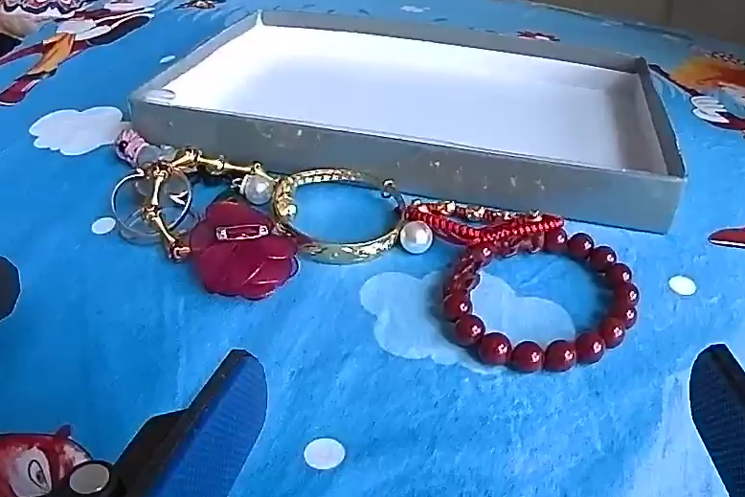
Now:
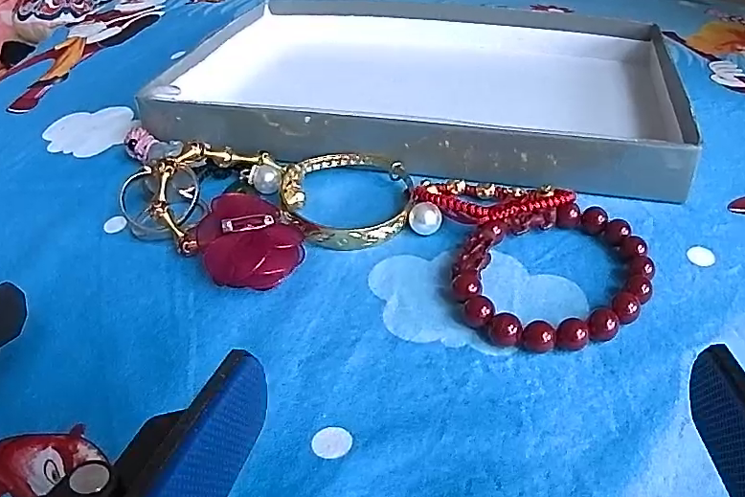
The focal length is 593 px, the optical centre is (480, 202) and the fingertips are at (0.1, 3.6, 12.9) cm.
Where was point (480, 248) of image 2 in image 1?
[470, 269]
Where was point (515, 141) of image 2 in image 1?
[504, 165]
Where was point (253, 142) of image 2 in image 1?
[245, 151]
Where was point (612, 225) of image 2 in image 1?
[598, 252]
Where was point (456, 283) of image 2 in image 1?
[447, 302]
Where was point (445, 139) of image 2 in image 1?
[436, 159]
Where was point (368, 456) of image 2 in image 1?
[359, 469]
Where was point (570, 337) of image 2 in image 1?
[557, 358]
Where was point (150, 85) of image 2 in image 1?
[143, 88]
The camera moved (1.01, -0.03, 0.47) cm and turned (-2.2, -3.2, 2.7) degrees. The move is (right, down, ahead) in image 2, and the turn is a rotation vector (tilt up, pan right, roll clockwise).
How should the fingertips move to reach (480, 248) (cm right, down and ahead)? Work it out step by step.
In image 1: (470, 269)
Lens distortion: small
Corrected for the turn = (470, 269) rotated by (2.2, 3.2, -2.7) degrees = (506, 246)
Disparity in x = 506 - 480 = 26 px
Pixels from centre = 506 - 480 = 26 px
Depth = (focal length × move right - pixels from centre × move ahead) / disparity = (593 × 1.01 - 26 × 0.47) / 26 = (598.93 - 12.22) / 26 = 586.71 / 26 = 22.6 cm
Right of the camera = (x - centre x) × depth / focal length = (480 - 480) × 22.6 / 593 = 0.0 cm
Down from the camera = (y - centre y) × depth / focal length = (248 - 202) × 22.6 / 593 = 1.8 cm
Offset = (right, down, depth) - fingertips = (0.0, 1.8, 22.6) - (0.1, 3.6, 12.9) = (-0.1, -1.8, 9.7) cm
Between the fingers? no
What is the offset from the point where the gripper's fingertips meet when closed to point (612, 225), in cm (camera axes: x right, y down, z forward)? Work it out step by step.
In image 1: (598, 252)
Lens distortion: small
Corrected for the turn = (598, 252) rotated by (2.2, 3.2, -2.7) degrees = (634, 223)
Disparity in x = 634 - 612 = 22 px
Pixels from centre = 634 - 480 = 154 px
Depth = (focal length × move right - pixels from centre × move ahead) / disparity = (593 × 1.01 - 154 × 0.47) / 22 = (598.93 - 72.38) / 22 = 526.55 / 22 = 23.9 cm
Right of the camera = (x - centre x) × depth / focal length = (612 - 480) × 23.9 / 593 = 5.3 cm
Down from the camera = (y - centre y) × depth / focal length = (225 - 202) × 23.9 / 593 = 0.9 cm
Offset = (right, down, depth) - fingertips = (5.3, 0.9, 23.9) - (0.1, 3.6, 12.9) = (5.2, -2.7, 11.0) cm
Between the fingers? no
